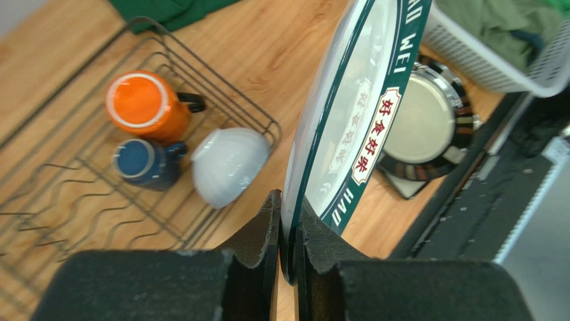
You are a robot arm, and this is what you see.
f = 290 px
Query: narrower than 20 cm, the small white bowl?
Result: Yes.
Query: The dark blue mug @ x=145, y=163 is how far from the camera, in cm? Roughly is fine. Answer in a sentence.
Result: Looking through the camera, the dark blue mug @ x=145, y=163 is about 36 cm away.
Query: For this image, determine the depth of the small white bowl. (in cm) Roughly is fine. Answer in a sentence.
Result: The small white bowl has a depth from the camera of 36 cm.
